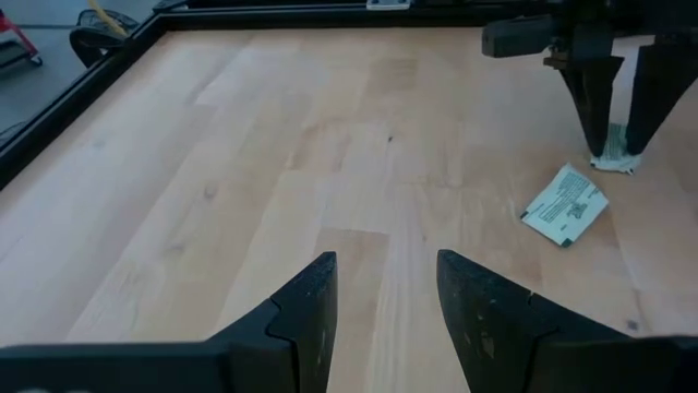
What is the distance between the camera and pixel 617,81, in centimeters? 31.0 centimeters
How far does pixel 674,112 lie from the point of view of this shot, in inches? 10.9 inches
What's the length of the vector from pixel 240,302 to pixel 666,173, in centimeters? 30.1 centimeters
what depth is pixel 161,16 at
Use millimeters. 472 millimeters
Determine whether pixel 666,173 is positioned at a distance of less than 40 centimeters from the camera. yes
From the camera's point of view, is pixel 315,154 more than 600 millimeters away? no
